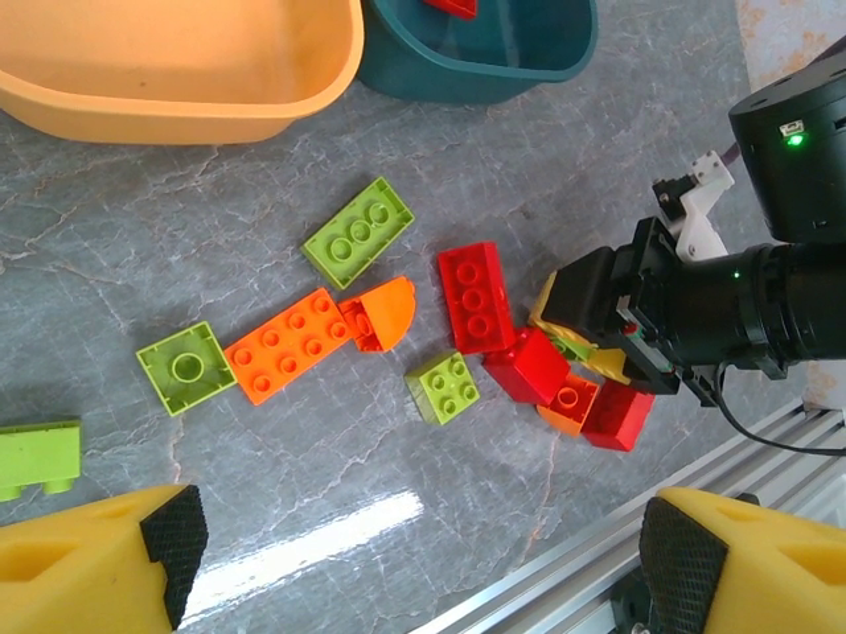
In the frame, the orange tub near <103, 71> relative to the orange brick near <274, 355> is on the left.
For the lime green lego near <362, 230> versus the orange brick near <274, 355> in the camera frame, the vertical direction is up.
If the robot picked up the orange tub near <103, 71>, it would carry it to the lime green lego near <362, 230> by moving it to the right in the frame.
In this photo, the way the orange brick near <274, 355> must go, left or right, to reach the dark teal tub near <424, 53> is right.
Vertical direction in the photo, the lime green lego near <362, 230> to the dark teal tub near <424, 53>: up.
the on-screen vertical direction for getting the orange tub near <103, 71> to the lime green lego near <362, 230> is down
